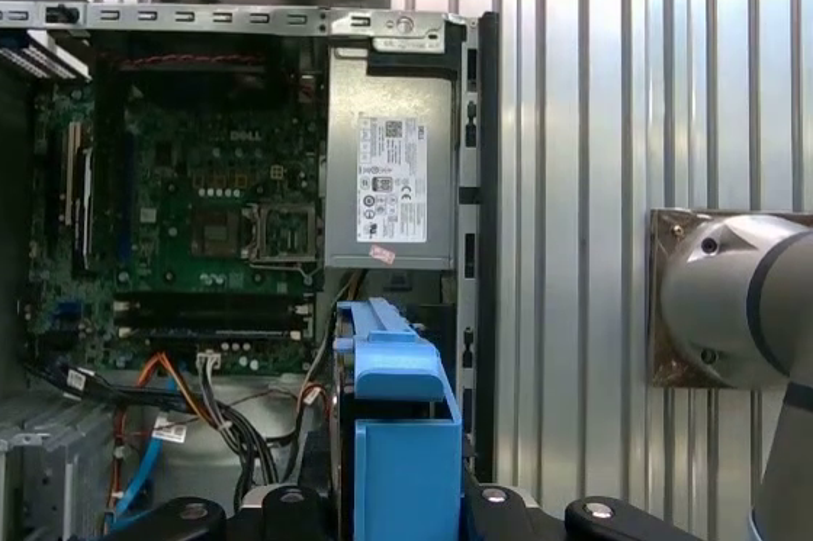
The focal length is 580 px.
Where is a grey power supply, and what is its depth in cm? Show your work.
Location: (394, 171)
Endpoints: (388, 265), (393, 76)
Size in the image = √((393 − 388)² + (265 − 76)²) = 189 px
Physical size ≈ 11.6 cm
Distance = focal length × physical size / size in the image = 580 × 11.6 / 189 = 35.6 cm
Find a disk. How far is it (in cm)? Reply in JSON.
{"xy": [399, 461], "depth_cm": 11.0}
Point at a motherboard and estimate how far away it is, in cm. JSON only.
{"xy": [202, 215], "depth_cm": 48.9}
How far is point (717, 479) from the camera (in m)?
0.51
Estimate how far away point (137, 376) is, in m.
0.48
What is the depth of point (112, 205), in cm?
45.1
